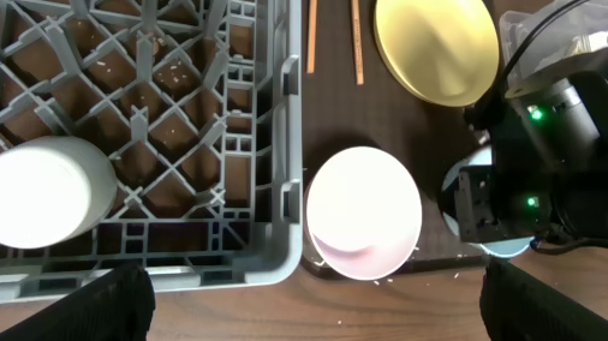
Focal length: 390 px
Q: What left-right shift would put the TCP in line with the chopsticks in centimetres?
A: 0.2 centimetres right
Q: which way in the cam pic up or down so the jaws face the chopsticks
A: up
Q: Find which of the white cup and the grey dish rack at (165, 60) is closer to the robot's fingertips.
A: the white cup
Q: How much space is there between your fingertips and the white bowl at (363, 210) in centimetres?
A: 31.3 centimetres
Q: How far ahead of your fingertips is the chopsticks, counting only the way the gripper faces in centimetres?
A: 37.3 centimetres
